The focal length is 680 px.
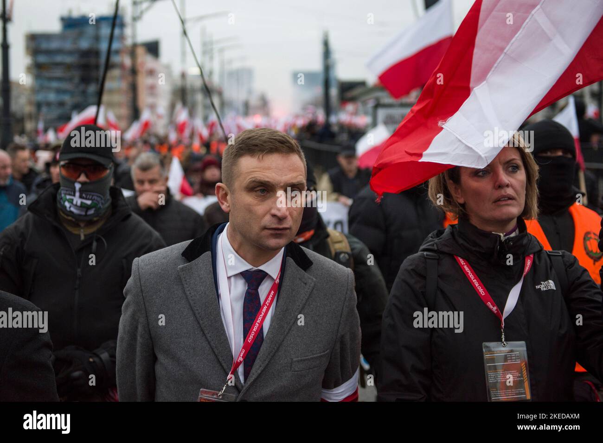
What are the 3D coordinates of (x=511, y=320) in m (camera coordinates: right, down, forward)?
(0.86, 0.41, 2.82)

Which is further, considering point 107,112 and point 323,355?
point 107,112

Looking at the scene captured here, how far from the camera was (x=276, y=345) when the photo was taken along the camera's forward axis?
2.68 meters

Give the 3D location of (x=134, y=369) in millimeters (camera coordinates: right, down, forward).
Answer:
(-702, 624, 2881)

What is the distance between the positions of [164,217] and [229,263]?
3361 mm

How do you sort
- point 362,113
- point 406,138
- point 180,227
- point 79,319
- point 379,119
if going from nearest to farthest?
point 406,138 < point 79,319 < point 180,227 < point 379,119 < point 362,113

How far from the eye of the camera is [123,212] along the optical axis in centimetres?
436

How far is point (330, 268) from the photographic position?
9.78 ft

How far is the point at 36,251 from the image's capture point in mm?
4016

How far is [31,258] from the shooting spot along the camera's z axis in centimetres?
400

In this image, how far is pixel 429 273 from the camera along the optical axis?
2893mm

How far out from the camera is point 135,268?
9.37 ft

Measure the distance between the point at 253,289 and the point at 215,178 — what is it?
5.48m

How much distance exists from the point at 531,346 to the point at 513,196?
636 mm

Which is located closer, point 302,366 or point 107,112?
point 302,366

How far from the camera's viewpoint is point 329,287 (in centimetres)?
290

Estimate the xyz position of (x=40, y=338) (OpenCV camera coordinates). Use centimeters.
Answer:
(-103, 46, 269)

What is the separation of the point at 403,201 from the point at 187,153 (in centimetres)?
919

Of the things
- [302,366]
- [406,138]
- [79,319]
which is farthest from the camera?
[79,319]

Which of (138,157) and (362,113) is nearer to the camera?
(138,157)

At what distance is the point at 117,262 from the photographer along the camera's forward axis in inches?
162

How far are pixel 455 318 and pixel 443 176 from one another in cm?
72

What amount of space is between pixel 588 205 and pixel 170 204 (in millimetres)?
3893
